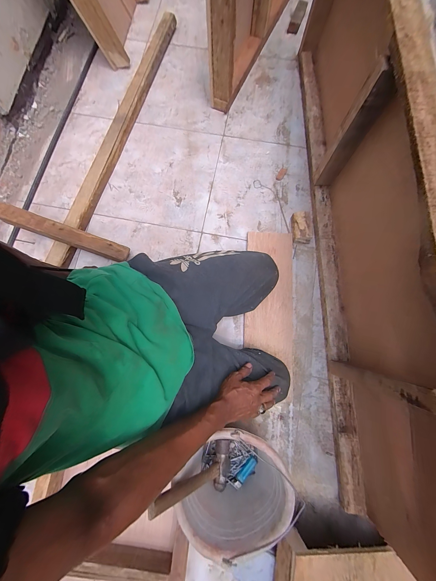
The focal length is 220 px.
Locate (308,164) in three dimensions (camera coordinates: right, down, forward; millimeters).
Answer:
(329, -456, 800)

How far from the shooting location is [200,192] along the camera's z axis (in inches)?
31.71

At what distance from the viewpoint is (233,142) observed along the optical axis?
836 millimetres

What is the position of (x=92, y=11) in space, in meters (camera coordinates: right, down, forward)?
(-0.432, -0.958, 0.759)

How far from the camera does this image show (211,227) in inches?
30.22

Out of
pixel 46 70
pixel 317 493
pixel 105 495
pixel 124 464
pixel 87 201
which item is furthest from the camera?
pixel 46 70

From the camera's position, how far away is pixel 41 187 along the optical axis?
81.7 cm

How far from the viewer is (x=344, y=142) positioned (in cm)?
58.4

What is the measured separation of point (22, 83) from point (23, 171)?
33.8 centimetres

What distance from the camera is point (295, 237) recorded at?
726mm

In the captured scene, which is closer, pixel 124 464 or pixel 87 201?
pixel 124 464

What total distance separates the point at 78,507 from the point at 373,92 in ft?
2.71

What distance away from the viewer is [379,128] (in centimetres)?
50.9

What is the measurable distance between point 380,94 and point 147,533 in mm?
1214

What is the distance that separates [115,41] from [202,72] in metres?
0.34

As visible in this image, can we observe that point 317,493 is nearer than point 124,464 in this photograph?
No

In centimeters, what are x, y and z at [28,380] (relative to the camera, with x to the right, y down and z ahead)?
(-16.4, 7.8, 19.2)

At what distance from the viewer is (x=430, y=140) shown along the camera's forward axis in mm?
350

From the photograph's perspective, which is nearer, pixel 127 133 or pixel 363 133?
pixel 363 133

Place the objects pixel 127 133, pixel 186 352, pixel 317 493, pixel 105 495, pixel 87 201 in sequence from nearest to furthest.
pixel 105 495 < pixel 186 352 < pixel 317 493 < pixel 87 201 < pixel 127 133

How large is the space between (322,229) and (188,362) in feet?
2.00

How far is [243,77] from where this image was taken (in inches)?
34.25

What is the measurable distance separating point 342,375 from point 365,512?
14.49 inches
